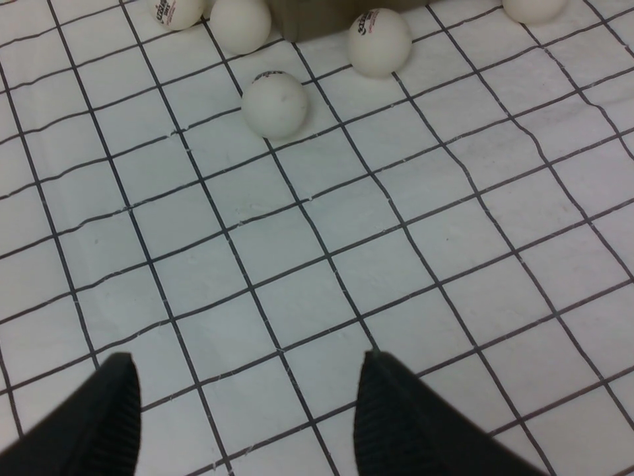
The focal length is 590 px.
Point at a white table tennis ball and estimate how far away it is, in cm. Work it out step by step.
Pixel: (379, 32)
Edges: (347, 42), (411, 42)
Apparent size = 411 - 347 = 64 px
Physical size ≈ 3.9 cm
Distance = focal length · physical size / apparent size = 590 · 3.9 / 64 = 36.0 cm
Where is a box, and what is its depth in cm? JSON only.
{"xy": [294, 20], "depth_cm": 37.9}
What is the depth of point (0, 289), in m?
0.35
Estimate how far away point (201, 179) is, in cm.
37.0
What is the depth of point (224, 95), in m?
0.39
